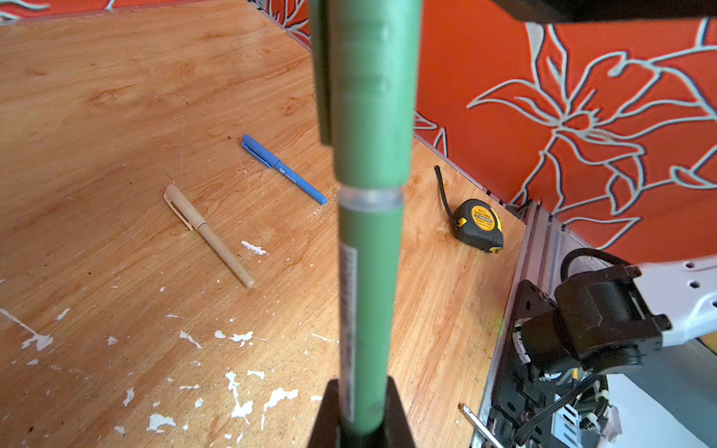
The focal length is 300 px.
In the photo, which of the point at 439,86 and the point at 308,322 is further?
the point at 439,86

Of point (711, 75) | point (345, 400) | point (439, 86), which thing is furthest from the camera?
point (439, 86)

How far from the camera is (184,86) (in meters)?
0.425

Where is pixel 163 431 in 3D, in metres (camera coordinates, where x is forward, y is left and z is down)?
(0.229, 0.147, 0.146)

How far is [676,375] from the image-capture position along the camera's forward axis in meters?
0.483

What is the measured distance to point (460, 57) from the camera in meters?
0.551

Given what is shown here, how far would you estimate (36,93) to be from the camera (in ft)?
1.101

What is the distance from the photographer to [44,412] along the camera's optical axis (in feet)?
0.692

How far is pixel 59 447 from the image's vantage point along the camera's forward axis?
206 millimetres

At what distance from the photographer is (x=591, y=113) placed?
0.497m

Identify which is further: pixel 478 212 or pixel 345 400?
pixel 478 212

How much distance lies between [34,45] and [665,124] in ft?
2.839

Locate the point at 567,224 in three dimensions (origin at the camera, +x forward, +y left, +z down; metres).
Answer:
(0.607, -0.412, -0.001)

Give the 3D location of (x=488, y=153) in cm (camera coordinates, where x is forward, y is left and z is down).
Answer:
(61.3, -26.1, -13.2)

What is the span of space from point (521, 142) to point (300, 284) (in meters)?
0.483

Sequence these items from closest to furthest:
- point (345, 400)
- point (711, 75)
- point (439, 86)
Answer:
point (345, 400)
point (711, 75)
point (439, 86)

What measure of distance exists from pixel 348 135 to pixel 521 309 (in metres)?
0.463

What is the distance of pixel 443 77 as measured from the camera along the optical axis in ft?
1.910

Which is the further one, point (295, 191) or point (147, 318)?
point (295, 191)

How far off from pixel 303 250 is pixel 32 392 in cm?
23.5

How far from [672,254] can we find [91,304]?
829 mm

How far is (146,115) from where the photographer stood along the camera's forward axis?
375 mm

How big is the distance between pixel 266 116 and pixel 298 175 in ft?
0.365
